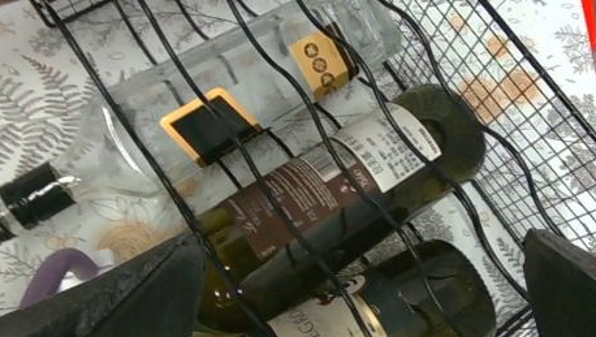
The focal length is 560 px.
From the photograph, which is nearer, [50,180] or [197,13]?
[50,180]

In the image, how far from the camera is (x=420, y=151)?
1.080 ft

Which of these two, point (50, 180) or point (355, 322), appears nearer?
point (355, 322)

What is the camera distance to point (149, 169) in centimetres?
33.1

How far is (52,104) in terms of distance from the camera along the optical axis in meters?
0.413

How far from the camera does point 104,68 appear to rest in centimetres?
42.3

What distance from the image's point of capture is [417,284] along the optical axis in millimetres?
315

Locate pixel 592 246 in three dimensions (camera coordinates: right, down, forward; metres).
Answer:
(0.228, 0.061, 0.410)

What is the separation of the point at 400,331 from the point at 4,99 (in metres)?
0.310

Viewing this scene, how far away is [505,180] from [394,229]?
137 millimetres

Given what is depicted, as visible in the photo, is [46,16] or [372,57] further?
[46,16]

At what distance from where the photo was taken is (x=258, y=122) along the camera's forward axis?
34.5cm

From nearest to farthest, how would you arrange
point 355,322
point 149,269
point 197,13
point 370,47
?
point 149,269, point 355,322, point 370,47, point 197,13

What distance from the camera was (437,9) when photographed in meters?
0.454

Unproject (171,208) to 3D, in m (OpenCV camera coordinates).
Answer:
(-0.085, 0.028, 0.398)

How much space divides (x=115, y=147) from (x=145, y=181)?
0.082 ft

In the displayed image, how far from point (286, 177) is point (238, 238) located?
0.044m

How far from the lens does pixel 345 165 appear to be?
0.324 m

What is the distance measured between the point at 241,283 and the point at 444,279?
114 mm

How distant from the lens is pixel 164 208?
397 mm

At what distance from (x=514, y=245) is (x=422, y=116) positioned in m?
0.139

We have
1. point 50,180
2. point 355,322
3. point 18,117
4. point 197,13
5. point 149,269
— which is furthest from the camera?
point 197,13

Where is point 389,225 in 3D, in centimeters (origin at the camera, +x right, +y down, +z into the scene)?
(5.5, 3.4, 33.0)
